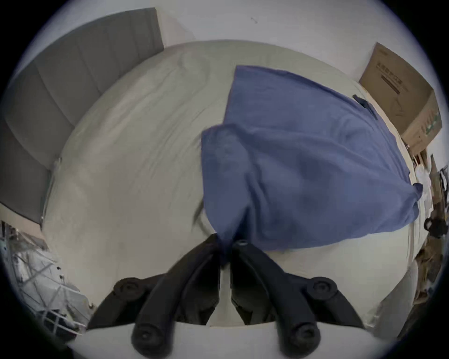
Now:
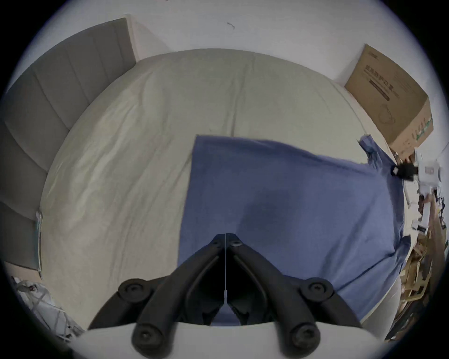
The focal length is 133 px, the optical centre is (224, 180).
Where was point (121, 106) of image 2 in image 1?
[162, 69]
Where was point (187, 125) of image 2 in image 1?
[227, 77]
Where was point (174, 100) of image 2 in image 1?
[213, 65]
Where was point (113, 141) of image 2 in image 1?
[158, 86]
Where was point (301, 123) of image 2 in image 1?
hidden
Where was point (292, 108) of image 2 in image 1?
hidden
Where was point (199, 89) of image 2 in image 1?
[233, 61]
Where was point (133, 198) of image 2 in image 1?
[180, 113]
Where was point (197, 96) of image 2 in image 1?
[232, 64]
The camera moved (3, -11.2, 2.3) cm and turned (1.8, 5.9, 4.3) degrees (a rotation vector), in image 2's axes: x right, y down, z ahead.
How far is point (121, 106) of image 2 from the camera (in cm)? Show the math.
Same point in image 1: (162, 69)
Lens distortion: too large to triangulate
Depth ≈ 23.5 cm
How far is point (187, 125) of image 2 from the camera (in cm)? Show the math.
Same point in image 1: (227, 77)
Lens distortion: too large to triangulate
Depth ≈ 20.3 cm
